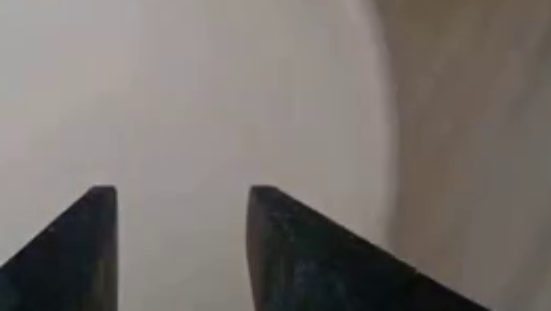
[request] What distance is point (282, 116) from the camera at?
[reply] 16.1 centimeters
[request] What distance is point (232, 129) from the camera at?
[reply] 16.6 centimeters
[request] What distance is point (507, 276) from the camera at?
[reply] 19.3 centimeters
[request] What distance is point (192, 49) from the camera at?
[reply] 17.1 centimeters
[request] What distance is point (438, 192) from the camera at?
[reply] 15.7 centimeters
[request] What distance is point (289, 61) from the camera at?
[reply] 16.1 centimeters
